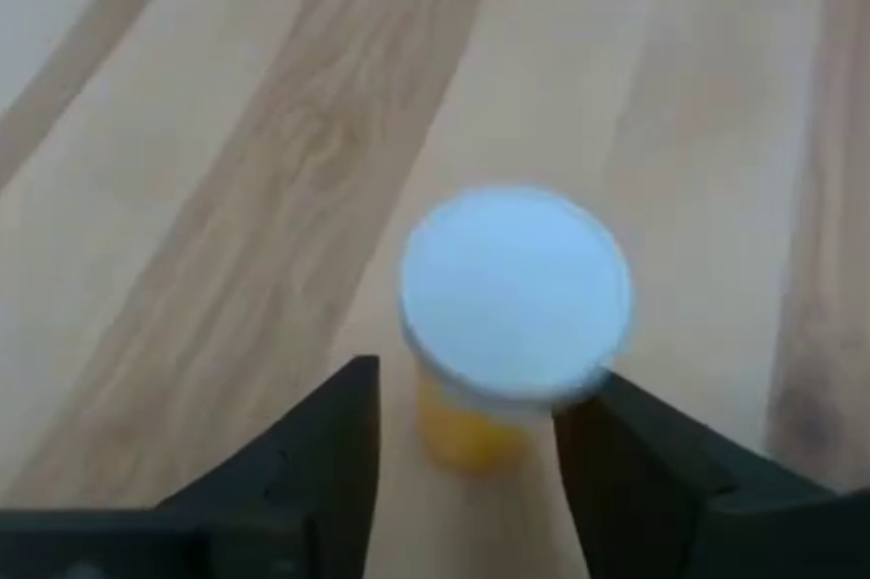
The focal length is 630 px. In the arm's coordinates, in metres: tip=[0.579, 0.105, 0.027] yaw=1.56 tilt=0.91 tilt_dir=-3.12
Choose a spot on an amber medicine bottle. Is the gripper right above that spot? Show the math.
Amber medicine bottle: pixel (513, 300)
Spot straight below the gripper: (463, 383)
Error right in the picture ≈ 0.004 m
Error up in the picture ≈ -0.004 m
Picture right, in the arm's axes = (cos(yaw), sin(yaw)) = (cos(1.56), sin(1.56)) = (0.011, 1.000)
Picture up, in the arm's axes = (-sin(yaw), cos(yaw)) = (-1.000, 0.011)
Move = error right × picture right + error up × picture up = 0.004 × (0.011, 1.000) + (-0.004) × (-1.000, 0.011) = (0.004, 0.004) m
Goal = tip + move = (0.579, 0.105) + (0.004, 0.004) = (0.583, 0.109) m
Distance to move = √(0.004² + 0.004²) = 0.006 m
Lined up (within 0.02 m)? 0.006 < 0.02, so yes
